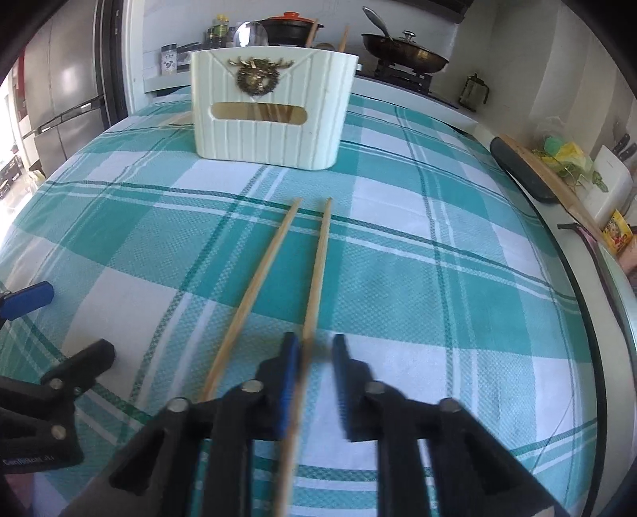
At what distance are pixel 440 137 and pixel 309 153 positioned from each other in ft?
1.235

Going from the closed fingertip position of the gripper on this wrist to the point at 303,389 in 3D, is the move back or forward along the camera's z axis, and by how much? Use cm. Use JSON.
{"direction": "back", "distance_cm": 1.9}

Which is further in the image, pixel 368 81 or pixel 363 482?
pixel 368 81

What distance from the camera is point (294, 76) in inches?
6.02

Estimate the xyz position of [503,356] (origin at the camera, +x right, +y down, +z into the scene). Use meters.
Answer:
(0.141, 0.060, 0.134)

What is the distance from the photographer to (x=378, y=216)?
203 mm

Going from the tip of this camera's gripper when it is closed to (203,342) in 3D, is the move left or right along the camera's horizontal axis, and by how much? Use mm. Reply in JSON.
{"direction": "left", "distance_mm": 60}

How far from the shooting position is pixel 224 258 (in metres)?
0.154

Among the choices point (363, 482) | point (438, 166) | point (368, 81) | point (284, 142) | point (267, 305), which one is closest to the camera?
point (363, 482)

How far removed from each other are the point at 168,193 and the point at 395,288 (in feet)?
0.689

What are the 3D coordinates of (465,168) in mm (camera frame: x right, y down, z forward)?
(255, -179, 326)

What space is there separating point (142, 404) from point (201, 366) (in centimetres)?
4.2

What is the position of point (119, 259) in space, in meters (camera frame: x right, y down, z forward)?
(-0.145, -0.011, 0.140)

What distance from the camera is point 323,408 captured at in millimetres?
109

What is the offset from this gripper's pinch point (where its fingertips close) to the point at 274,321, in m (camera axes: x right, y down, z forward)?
(-0.023, -0.010, 0.004)

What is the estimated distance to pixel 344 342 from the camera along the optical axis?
11.1 cm

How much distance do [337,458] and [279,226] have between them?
0.155m

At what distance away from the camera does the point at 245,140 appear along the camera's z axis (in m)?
0.209

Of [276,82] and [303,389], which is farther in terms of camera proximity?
[276,82]

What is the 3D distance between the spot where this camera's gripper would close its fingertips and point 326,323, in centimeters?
1.3

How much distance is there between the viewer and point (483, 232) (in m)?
0.220

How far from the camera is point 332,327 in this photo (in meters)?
0.136

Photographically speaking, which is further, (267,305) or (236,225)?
(236,225)

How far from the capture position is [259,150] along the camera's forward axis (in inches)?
8.53

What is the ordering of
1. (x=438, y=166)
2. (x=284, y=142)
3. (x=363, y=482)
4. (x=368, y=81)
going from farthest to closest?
(x=368, y=81) → (x=438, y=166) → (x=284, y=142) → (x=363, y=482)

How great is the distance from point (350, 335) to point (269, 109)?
0.199 metres

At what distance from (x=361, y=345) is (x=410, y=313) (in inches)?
1.68
